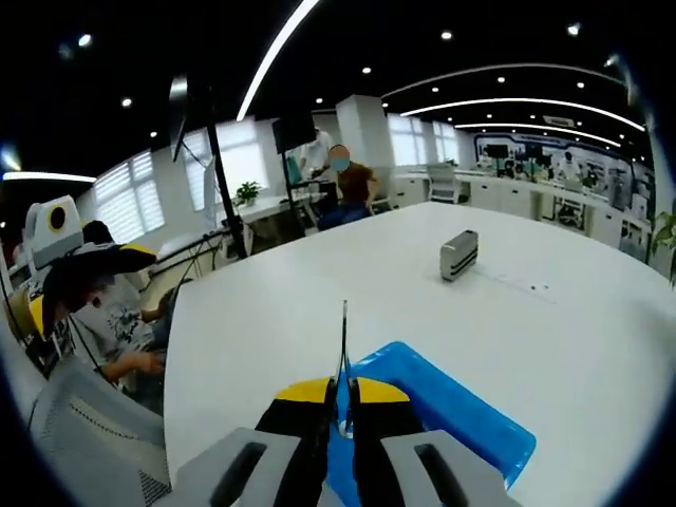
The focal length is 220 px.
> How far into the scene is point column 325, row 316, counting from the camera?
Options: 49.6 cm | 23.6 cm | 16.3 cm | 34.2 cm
34.2 cm
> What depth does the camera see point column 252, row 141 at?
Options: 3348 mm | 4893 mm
3348 mm
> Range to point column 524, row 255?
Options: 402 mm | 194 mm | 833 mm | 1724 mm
402 mm
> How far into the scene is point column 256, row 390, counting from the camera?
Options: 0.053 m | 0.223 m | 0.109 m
0.223 m
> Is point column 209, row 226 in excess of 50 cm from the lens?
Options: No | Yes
Yes
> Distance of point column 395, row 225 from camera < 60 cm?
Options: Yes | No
No
